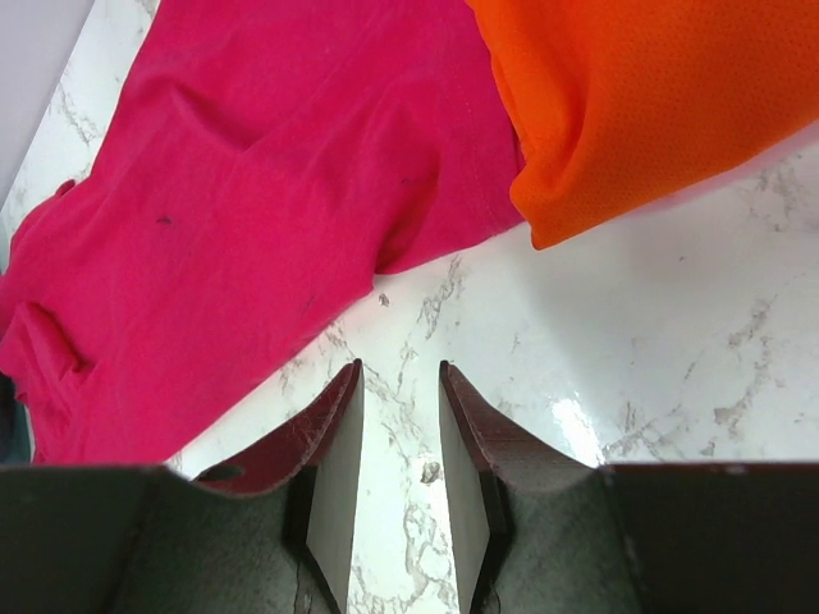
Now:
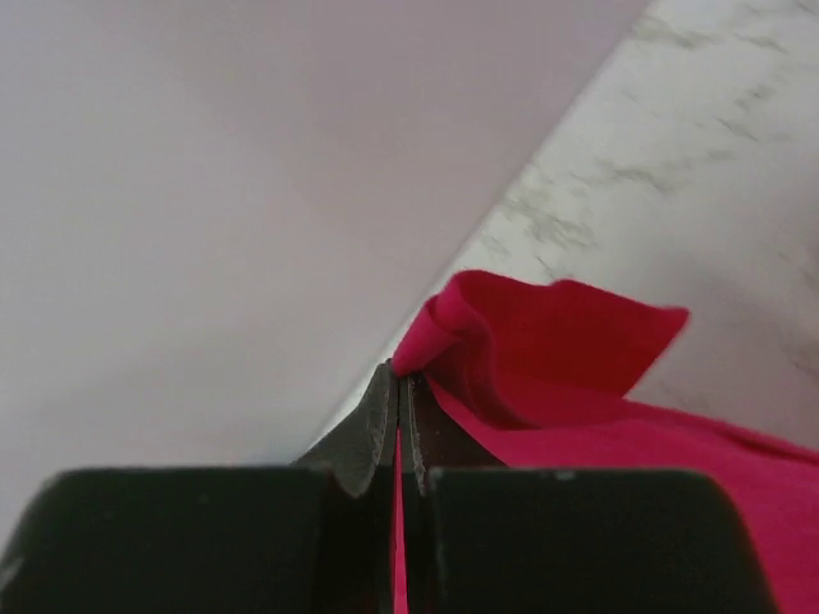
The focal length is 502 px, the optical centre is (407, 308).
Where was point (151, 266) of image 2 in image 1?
out of view
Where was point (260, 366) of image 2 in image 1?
out of view
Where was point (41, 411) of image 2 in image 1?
out of view
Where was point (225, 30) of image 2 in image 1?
out of view
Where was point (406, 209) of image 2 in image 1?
out of view
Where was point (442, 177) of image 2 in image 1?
out of view
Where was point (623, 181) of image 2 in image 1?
out of view
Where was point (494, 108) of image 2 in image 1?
out of view
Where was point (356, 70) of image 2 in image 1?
out of view
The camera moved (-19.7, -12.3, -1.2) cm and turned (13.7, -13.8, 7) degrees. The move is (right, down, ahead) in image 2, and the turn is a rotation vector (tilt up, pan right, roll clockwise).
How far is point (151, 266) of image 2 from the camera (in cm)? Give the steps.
Match in image 1: out of view, so can't triangulate
Depth ~ 36.9 cm
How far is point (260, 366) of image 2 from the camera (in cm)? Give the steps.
Match in image 1: out of view, so can't triangulate
Depth ~ 53.0 cm
